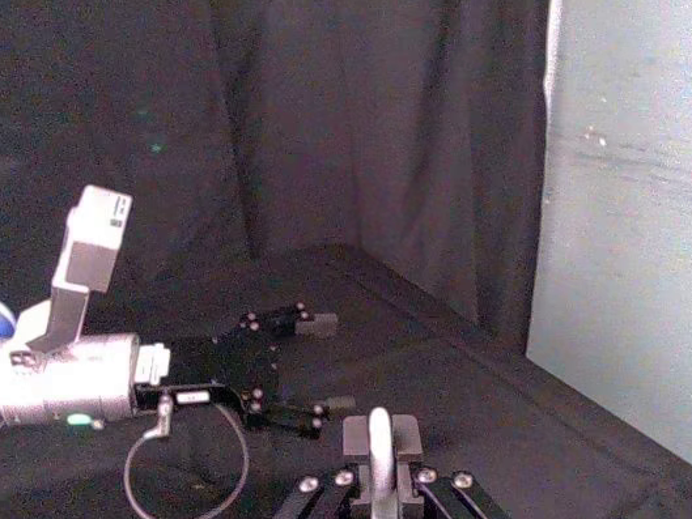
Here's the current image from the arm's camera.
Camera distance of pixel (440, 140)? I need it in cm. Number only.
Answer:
84.1
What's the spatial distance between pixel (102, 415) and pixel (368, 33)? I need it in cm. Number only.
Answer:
63.4
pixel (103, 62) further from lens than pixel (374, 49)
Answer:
No
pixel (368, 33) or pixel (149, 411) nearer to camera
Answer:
pixel (149, 411)
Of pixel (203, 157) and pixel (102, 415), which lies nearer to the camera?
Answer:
pixel (102, 415)
